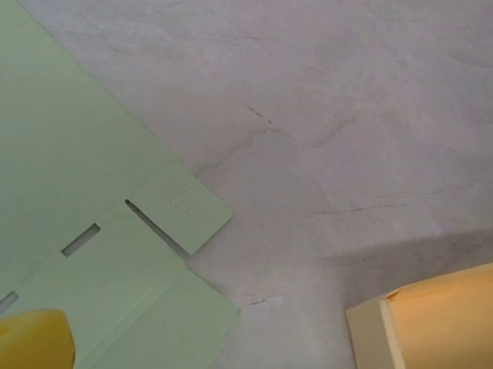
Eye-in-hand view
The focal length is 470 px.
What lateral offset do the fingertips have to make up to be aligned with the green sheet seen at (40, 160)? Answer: 13.5 cm left
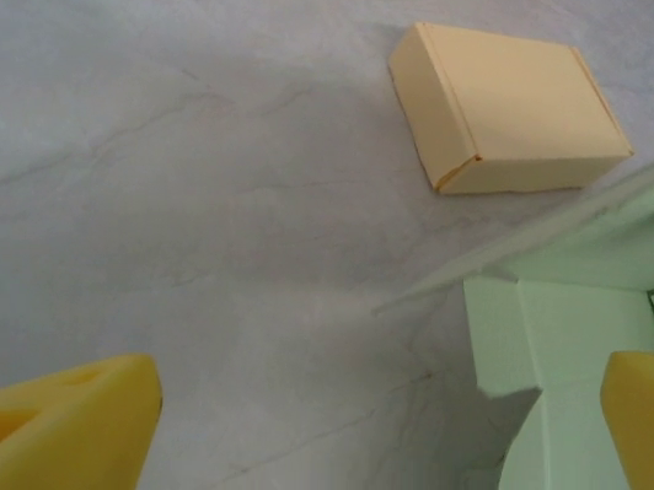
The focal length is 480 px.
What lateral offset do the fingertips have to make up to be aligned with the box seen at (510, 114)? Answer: 8.2 cm right
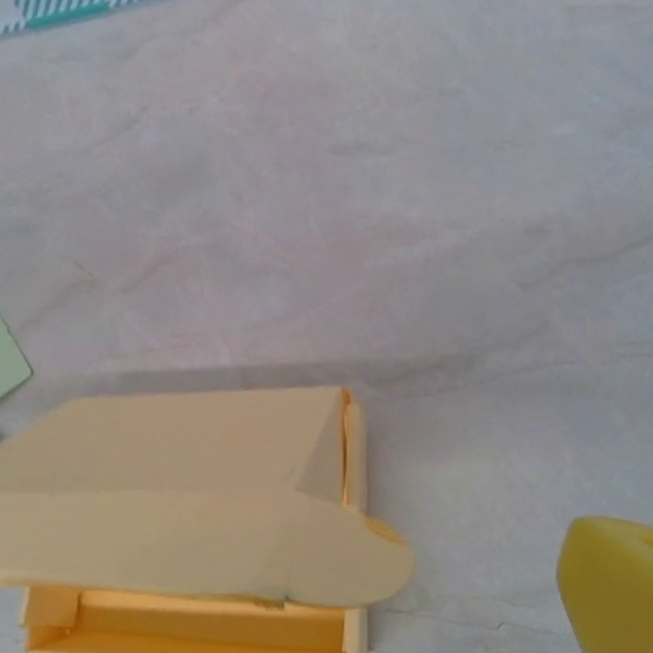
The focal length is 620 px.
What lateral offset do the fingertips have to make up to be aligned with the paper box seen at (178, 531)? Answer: 1.9 cm left
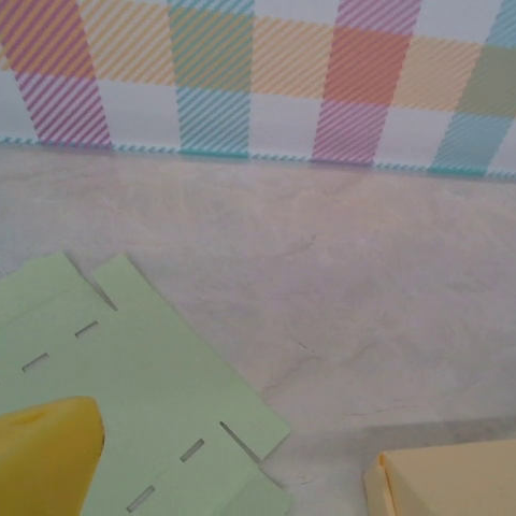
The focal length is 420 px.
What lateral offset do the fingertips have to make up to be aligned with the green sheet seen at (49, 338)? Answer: 22.3 cm left
